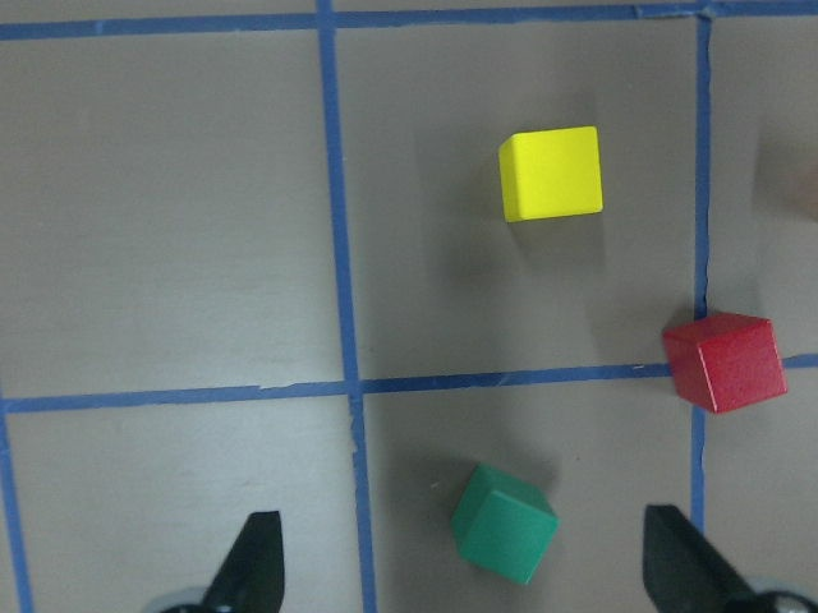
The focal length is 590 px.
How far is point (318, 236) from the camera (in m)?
0.386
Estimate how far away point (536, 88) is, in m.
0.381
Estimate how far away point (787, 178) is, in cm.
39.6
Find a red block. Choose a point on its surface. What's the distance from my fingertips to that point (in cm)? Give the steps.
Where the fingertips would meet: at (458, 521), depth: about 16.0 cm
Red block: at (725, 360), depth: about 35.9 cm
Ahead = object depth - fingertip depth = 35.9 - 16.0 = 19.9 cm
Right of the fingertips: about 17.7 cm
Down from the fingertips: about -2.6 cm
Distance = sqrt(ahead^2 + right^2 + down^2) = sqrt(19.9^2 + 17.7^2 + (-2.6)^2) = 26.8 cm
